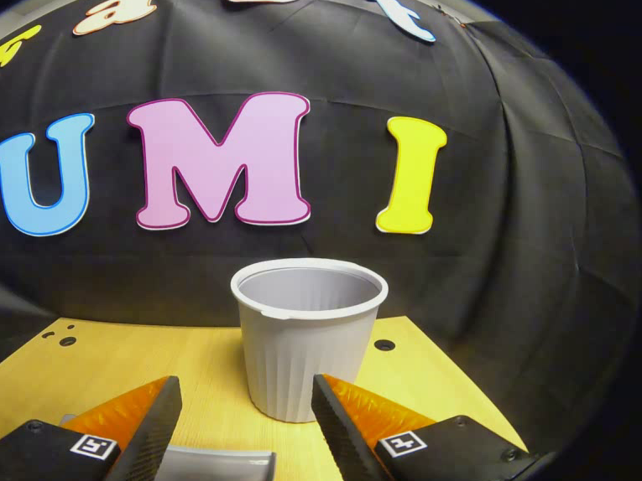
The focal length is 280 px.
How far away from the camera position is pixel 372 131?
50.6cm

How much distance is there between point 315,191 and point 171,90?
0.353 metres

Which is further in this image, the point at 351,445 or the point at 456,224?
the point at 456,224

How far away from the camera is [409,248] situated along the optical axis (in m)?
0.601

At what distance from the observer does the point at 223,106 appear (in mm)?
409

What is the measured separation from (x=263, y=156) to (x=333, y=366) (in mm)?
394

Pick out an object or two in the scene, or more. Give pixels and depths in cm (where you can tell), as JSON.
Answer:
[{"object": "garbage bin", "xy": [309, 337], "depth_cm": 26.4}, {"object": "dustpan", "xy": [215, 479]}]

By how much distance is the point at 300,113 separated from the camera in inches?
17.81

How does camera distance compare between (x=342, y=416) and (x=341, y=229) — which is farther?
(x=341, y=229)

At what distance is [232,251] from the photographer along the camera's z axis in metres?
0.481

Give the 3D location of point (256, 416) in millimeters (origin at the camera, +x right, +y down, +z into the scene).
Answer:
(-81, 319, 333)

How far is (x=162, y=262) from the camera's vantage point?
446mm

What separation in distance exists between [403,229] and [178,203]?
46.2 cm

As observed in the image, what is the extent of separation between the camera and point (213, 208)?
44.5 centimetres

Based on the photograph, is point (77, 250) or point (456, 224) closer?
point (77, 250)

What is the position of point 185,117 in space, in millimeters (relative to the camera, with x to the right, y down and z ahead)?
(-220, -260, 390)

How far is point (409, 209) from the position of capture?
1.875 ft

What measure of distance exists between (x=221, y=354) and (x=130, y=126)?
1.810ft
